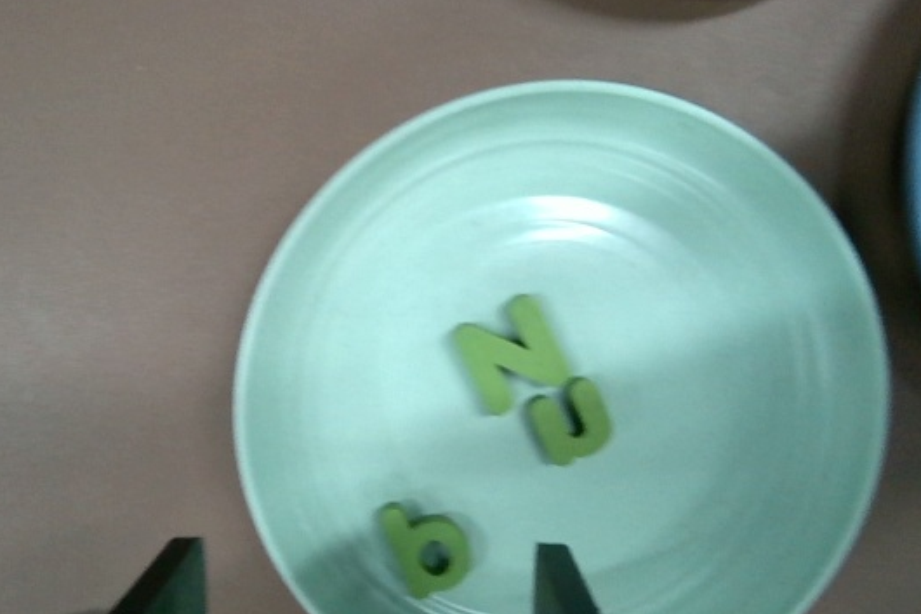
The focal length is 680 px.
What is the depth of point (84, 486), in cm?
22.8
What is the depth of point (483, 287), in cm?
21.8
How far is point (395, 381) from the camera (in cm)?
22.0
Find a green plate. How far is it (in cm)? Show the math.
Location: (720, 305)
Endpoints: (240, 470), (878, 314)
Apparent size = √((878 - 240)² + (470 - 314)²) = 657 px
Actual size ≈ 19.6 cm
Distance = focal length · actual size / apparent size = 680 · 19.6 / 657 = 20.3 cm
